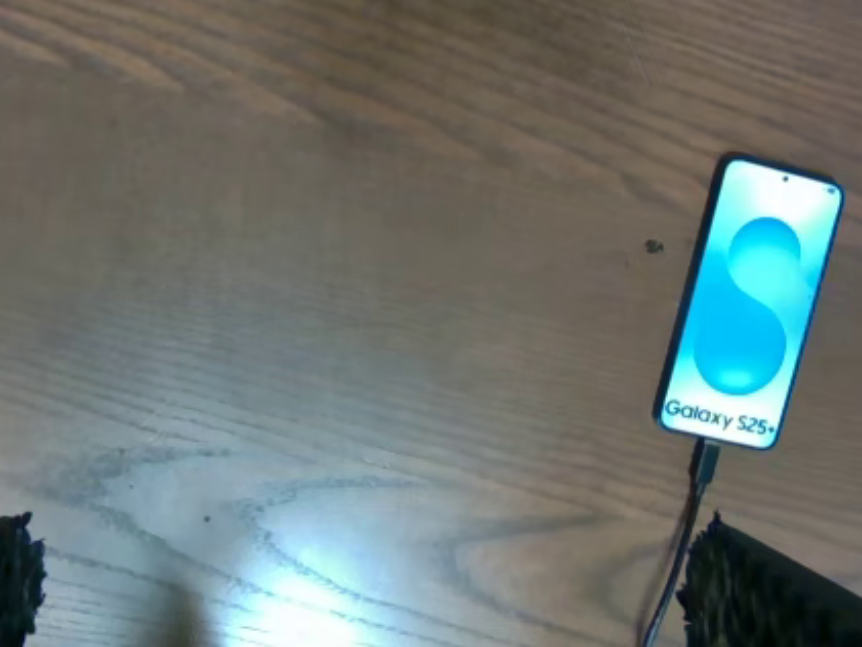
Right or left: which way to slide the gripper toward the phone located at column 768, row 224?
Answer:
right
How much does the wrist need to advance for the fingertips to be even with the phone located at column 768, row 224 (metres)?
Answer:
0.290
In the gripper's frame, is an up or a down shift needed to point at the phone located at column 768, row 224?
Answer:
down
